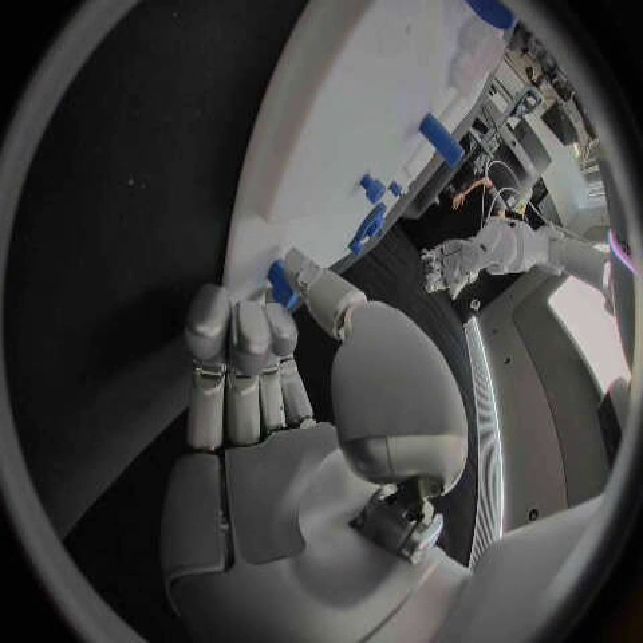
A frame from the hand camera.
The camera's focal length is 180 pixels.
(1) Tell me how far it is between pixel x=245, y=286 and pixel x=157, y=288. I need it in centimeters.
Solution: approximately 5.9 centimeters
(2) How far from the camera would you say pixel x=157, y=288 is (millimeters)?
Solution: approximately 64 millimeters
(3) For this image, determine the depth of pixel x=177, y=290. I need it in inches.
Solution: approximately 3.0 inches
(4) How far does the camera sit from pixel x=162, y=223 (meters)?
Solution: approximately 0.047 meters
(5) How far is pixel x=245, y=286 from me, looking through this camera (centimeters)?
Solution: approximately 11.7 centimeters
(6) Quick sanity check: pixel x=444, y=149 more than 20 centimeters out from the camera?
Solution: no
